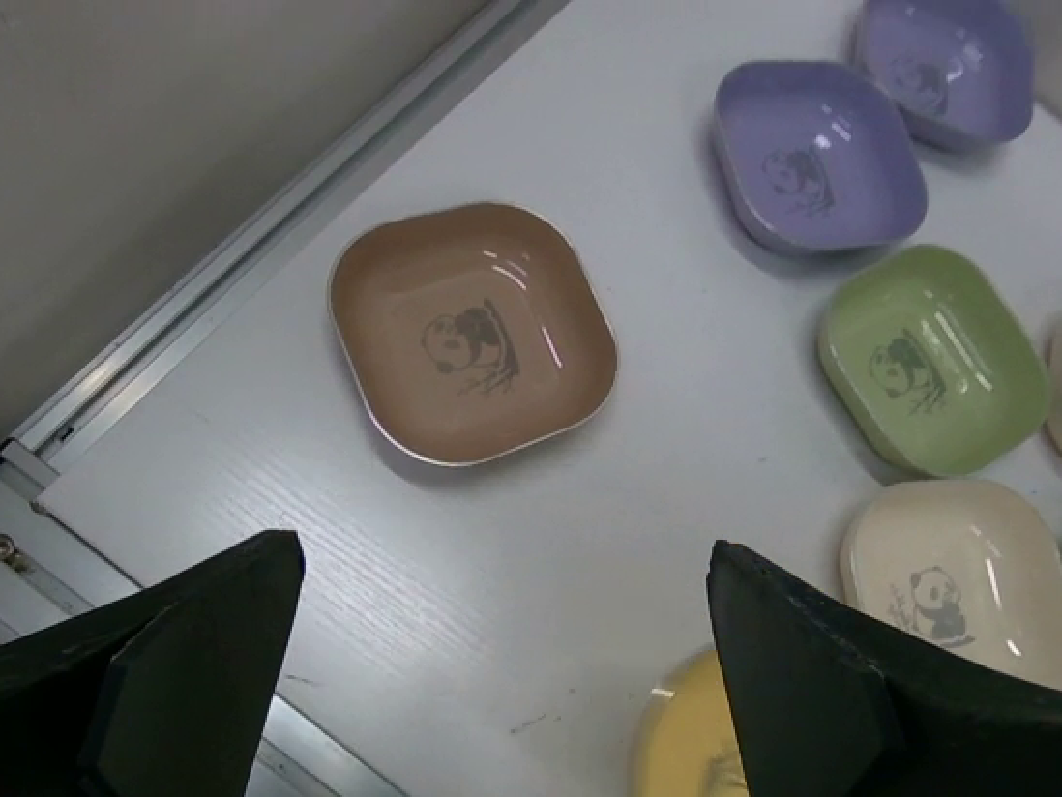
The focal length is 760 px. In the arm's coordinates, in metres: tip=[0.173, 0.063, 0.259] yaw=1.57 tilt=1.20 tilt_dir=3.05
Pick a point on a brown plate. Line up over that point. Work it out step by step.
Brown plate: at (472, 327)
Going straight down, the gripper lands at: (398, 650)
Error right in the picture ≈ 0.031 m
Error up in the picture ≈ 0.182 m
Picture right, in the arm's axes = (cos(yaw), sin(yaw)) = (cos(1.57), sin(1.57)) = (0.001, 1.000)
Picture up, in the arm's axes = (-sin(yaw), cos(yaw)) = (-1.000, 0.001)
Move = error right × picture right + error up × picture up = 0.031 × (0.001, 1.000) + 0.182 × (-1.000, 0.001) = (-0.182, 0.031) m
Target = tip + move = (0.173, 0.063) + (-0.182, 0.031) = (-0.009, 0.094) m
Length of the move = √((-0.182)² + 0.031²) = 0.185 m
Lined up before the move (within 0.02 m)? 0.185 ≥ 0.02, so no
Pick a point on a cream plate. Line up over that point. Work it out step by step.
Cream plate: at (952, 561)
Going straight down, the gripper lands at: (398, 650)
Error right in the picture ≈ 0.338 m
Error up in the picture ≈ 0.061 m
Picture right, in the arm's axes = (cos(yaw), sin(yaw)) = (cos(1.57), sin(1.57)) = (0.001, 1.000)
Picture up, in the arm's axes = (-sin(yaw), cos(yaw)) = (-1.000, 0.001)
Move = error right × picture right + error up × picture up = 0.338 × (0.001, 1.000) + 0.061 × (-1.000, 0.001) = (-0.061, 0.338) m
Target = tip + move = (0.173, 0.063) + (-0.061, 0.338) = (0.112, 0.401) m
Length of the move = √((-0.061)² + 0.338²) = 0.343 m
Lined up before the move (within 0.02 m)? 0.343 ≥ 0.02, so no
